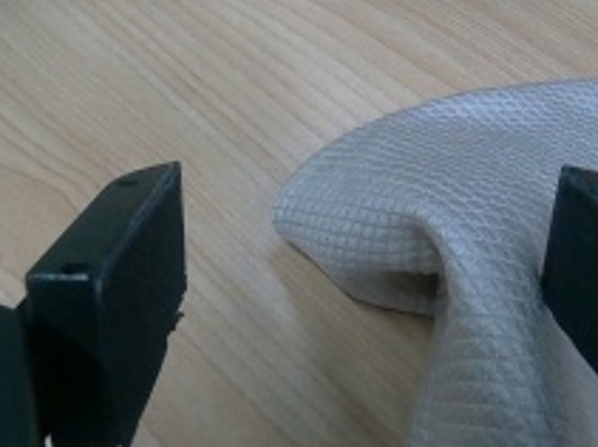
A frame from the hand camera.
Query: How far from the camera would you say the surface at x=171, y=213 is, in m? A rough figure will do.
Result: 0.10
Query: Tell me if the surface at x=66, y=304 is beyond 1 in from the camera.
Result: yep
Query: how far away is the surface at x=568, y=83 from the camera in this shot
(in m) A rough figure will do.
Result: 0.16
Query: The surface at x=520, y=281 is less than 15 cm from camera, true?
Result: yep
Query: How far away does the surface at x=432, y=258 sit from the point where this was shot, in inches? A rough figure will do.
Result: 5
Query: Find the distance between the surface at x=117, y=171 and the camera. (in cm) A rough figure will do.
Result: 17
